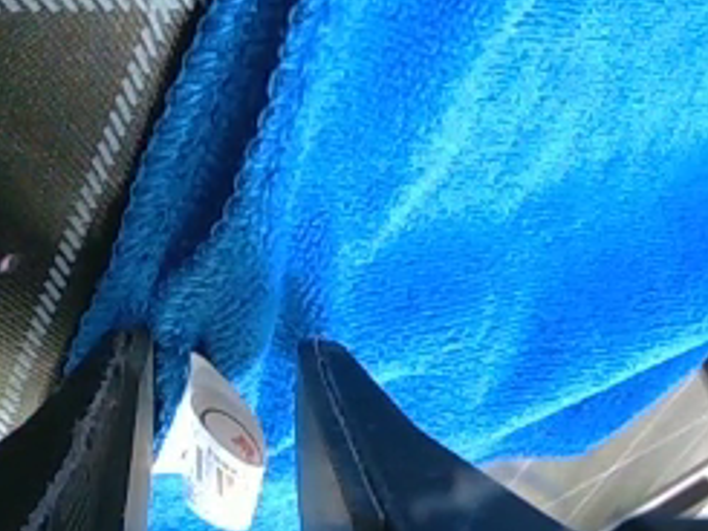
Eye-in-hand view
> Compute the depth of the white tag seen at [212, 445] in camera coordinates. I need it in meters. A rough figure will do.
About 0.15 m from the camera.
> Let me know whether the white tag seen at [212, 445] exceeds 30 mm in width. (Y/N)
N
